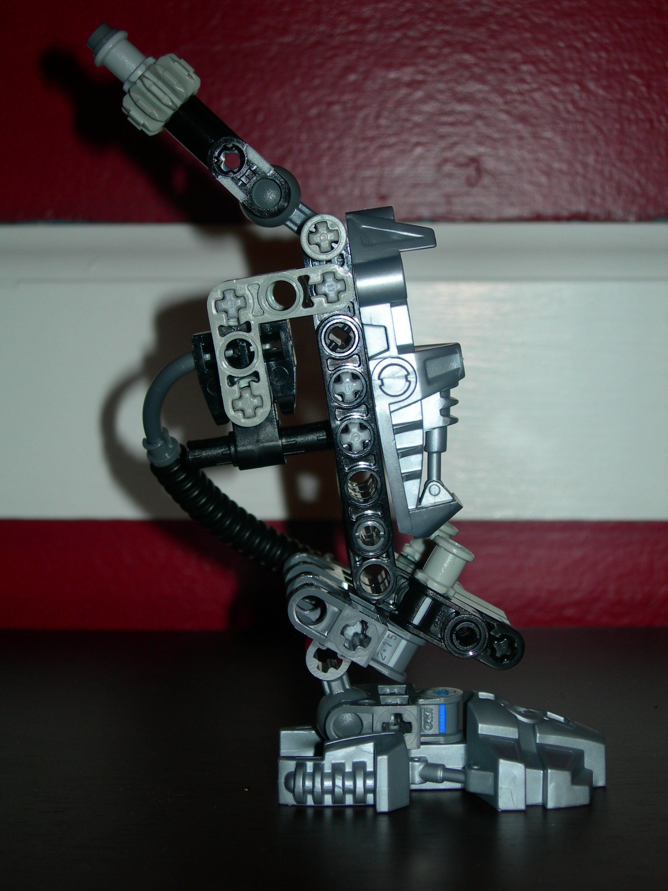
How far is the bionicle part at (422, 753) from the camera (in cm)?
30.6
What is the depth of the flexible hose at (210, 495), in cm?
31.3
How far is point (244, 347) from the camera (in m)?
0.29
